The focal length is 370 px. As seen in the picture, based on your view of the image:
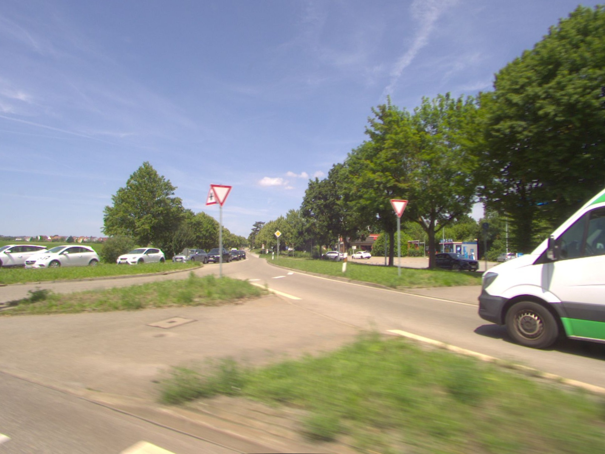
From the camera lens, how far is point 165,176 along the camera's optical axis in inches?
1636

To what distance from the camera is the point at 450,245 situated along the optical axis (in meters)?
69.2

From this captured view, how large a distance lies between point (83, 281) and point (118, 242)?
22.3 meters

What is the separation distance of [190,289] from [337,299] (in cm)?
411

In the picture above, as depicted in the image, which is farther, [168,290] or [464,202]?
[464,202]

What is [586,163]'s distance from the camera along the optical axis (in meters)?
14.9

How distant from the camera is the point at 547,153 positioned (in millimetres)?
15358

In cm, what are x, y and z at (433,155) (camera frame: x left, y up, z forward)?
(-753, 396, 2185)

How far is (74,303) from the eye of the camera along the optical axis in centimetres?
778

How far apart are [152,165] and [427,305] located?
38.9 m

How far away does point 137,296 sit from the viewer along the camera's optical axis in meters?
8.29

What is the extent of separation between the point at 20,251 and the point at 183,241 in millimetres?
33990

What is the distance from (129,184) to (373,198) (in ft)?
96.0

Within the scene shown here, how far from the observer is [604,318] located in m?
5.08

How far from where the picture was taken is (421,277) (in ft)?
53.5

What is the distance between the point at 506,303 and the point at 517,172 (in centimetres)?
1404

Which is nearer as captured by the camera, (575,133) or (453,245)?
(575,133)

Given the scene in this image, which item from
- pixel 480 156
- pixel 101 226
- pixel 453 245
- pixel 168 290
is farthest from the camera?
pixel 453 245

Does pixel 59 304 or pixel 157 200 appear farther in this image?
pixel 157 200

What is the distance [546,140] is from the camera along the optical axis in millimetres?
15372

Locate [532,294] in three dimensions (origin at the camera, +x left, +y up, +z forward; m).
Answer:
(-3.45, -0.98, 5.75)

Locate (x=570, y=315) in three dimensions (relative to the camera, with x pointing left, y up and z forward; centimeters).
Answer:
(-376, -120, 540)

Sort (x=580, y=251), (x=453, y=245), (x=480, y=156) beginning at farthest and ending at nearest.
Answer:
1. (x=453, y=245)
2. (x=480, y=156)
3. (x=580, y=251)
